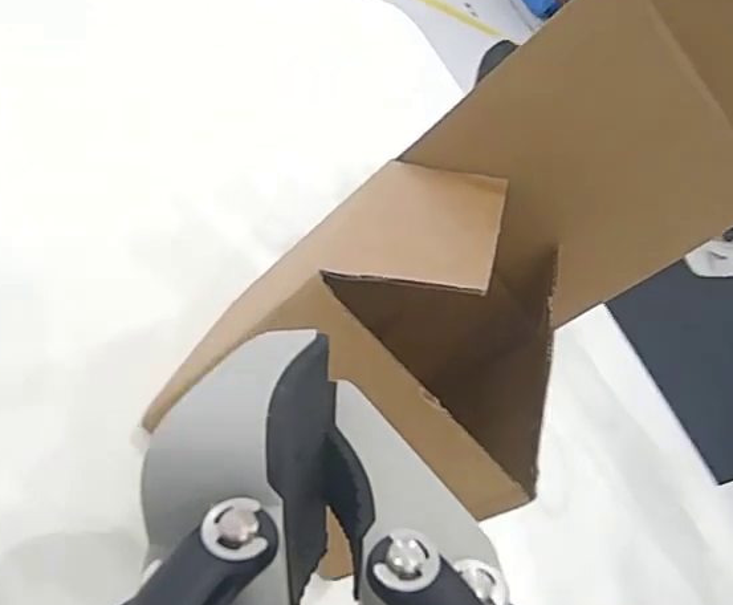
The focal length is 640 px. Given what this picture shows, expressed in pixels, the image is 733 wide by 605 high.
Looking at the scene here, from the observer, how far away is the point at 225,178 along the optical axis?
0.292 metres

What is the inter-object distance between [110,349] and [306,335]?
105 mm

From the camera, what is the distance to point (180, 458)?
0.315 ft

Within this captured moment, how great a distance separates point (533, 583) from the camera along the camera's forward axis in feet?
0.956

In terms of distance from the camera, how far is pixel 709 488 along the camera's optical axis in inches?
22.38

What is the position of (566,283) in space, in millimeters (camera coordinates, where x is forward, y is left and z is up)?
(216, -66, 6)

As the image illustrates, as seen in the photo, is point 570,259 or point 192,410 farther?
point 570,259

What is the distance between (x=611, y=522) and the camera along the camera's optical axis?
38.9 centimetres

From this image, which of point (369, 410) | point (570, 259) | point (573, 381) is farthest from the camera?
point (573, 381)

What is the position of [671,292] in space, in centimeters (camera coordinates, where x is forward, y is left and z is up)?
(108.3, -50.0, 1.5)

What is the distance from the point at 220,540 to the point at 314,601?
129mm

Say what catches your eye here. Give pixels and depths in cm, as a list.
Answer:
- carton (603, 122): 18.9 cm

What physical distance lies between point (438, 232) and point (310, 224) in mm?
163

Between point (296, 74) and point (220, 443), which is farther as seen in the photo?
point (296, 74)

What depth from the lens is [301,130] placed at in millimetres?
368

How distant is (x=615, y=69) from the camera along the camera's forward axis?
0.596ft

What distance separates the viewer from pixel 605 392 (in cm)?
50.1

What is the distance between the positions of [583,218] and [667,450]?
1.350 feet
